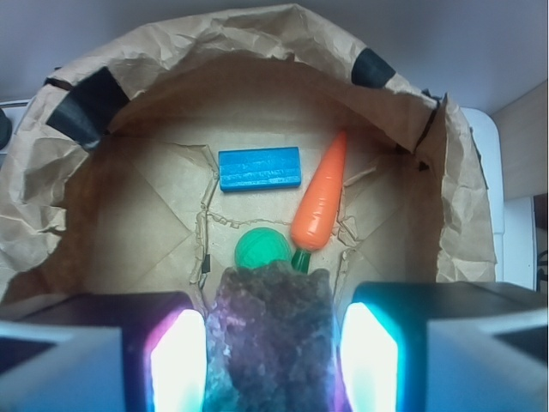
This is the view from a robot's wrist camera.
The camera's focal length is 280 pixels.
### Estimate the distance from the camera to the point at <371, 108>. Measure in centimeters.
14.9 centimetres.

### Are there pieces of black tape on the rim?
Yes, there are.

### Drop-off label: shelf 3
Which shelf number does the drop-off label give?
The label gives shelf 3.

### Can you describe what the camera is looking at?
The camera looks down into an open container of crumpled brown paper with a few small, colourful items at the bottom. A dark, rough-looking lump is near the camera at the bottom of the view, between the blurry gripper fingers.

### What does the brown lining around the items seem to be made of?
It seems to be made of crumpled brown paper.

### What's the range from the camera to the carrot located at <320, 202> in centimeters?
19.9 centimetres.

